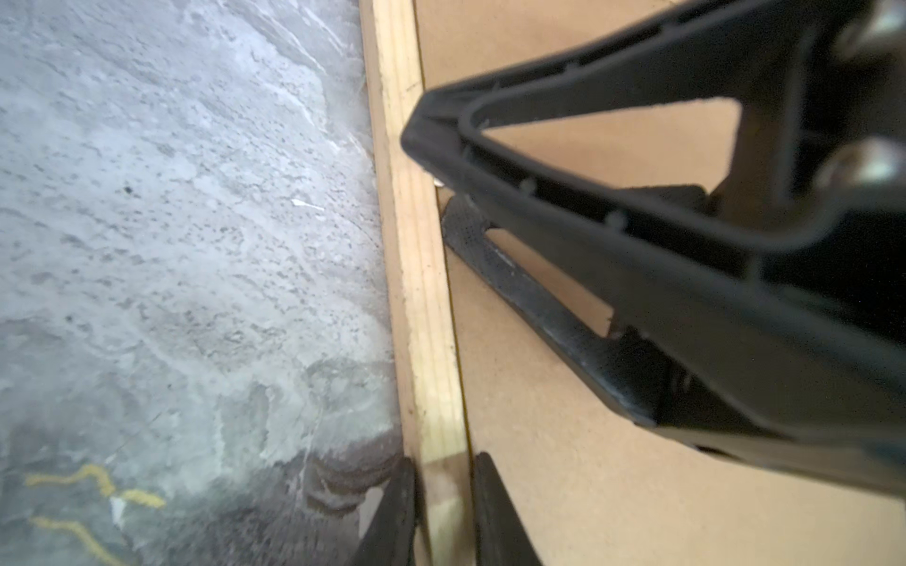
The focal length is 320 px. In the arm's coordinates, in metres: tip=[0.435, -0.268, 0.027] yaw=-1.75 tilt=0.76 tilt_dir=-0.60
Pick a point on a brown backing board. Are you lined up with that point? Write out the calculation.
Brown backing board: pixel (618, 498)
Where the gripper would land if it went straight down: (441, 475)
Gap right in the image: about 0.074 m
Gap up in the image: about -0.018 m
Image right, in the arm's axes = (cos(yaw), sin(yaw)) = (cos(-1.75), sin(-1.75)) = (-0.178, -0.984)
Image up, in the arm's axes = (-sin(yaw), cos(yaw)) = (0.984, -0.178)
Move = gap right * image right + gap up * image up = 0.074 * (-0.178, -0.984) + (-0.018) * (0.984, -0.178) = (-0.031, -0.070) m
New position = tip + move = (0.435, -0.268) + (-0.031, -0.070) = (0.404, -0.338) m
Distance to move = sqrt((-0.031)^2 + (-0.070)^2) = 0.077 m
Lined up (within 0.02 m)? 0.077 >= 0.02, so no
